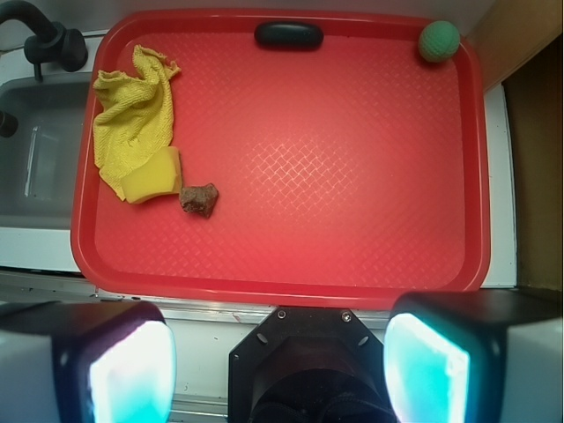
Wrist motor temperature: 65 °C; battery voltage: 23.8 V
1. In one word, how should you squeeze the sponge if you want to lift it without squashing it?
Gently
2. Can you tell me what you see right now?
A red tray next to a sink holds a yellow cloth, a yellow sponge, a small brown lump, a black rounded object and a green ball.
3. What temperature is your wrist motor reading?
65 °C
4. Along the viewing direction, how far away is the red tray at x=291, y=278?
~27.0 cm
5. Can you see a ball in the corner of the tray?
Yes, there is a green ball in the top right corner.
